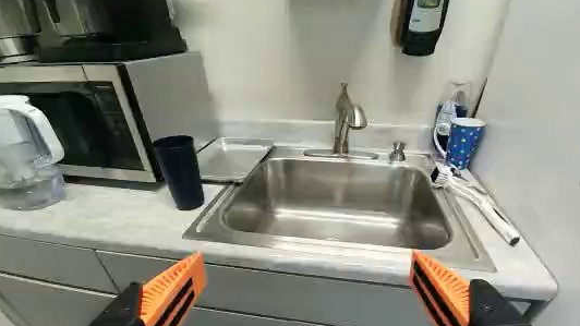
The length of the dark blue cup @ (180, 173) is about 17.4 centimeters.
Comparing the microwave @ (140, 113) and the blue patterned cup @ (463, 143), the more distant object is the blue patterned cup.
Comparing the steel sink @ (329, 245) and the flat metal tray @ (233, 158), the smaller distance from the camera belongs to the steel sink.
